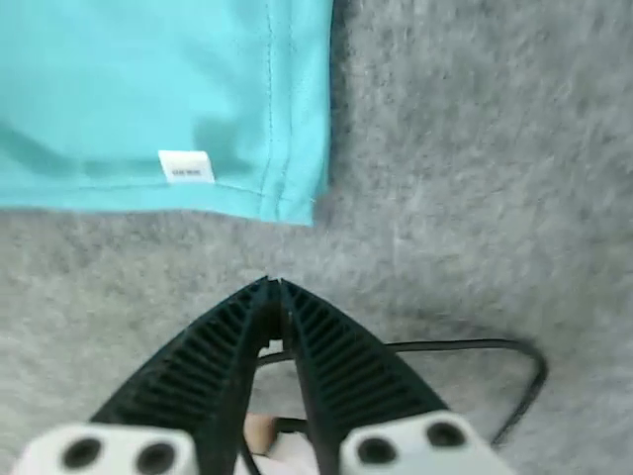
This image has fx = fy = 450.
distance camera to the small white label at (x=185, y=166) (inches) = 6
pixel (x=106, y=21) camera depth (inches) = 5
depth to pixel (x=476, y=226) (inches) = 7
measured depth of pixel (x=462, y=252) (inches) = 7
depth to pixel (x=73, y=20) (inches) = 5
viewer distance to pixel (x=22, y=177) (inches) = 6
distance camera to pixel (x=316, y=36) (inches) = 5
pixel (x=429, y=100) depth from viewpoint (inches) = 6
